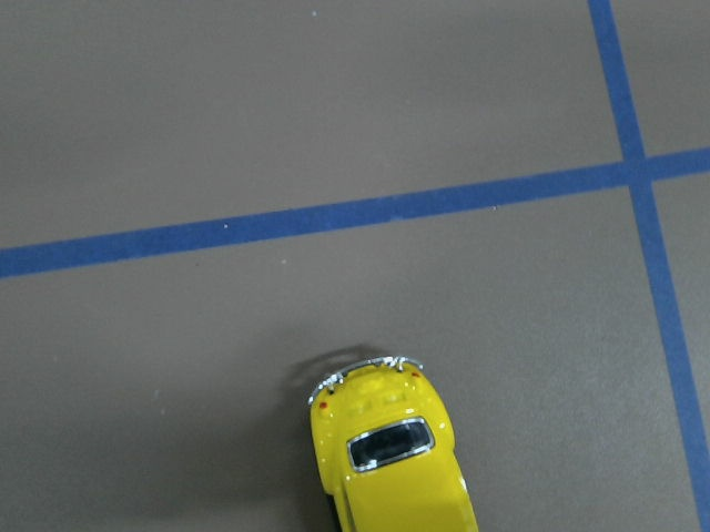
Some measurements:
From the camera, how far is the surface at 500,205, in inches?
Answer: Relative to the camera, the surface at 500,205 sits at a depth of 7.9 inches.
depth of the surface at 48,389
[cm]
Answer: The surface at 48,389 has a depth from the camera of 17.5 centimeters.
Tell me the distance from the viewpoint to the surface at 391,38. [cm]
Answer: The camera sees the surface at 391,38 at a depth of 20.1 centimeters.
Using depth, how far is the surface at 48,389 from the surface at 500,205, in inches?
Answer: The distance separating the surface at 48,389 and the surface at 500,205 is roughly 7.0 inches.
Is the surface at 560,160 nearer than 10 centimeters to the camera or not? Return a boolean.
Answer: false
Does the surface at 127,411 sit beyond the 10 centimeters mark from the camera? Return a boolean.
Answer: true
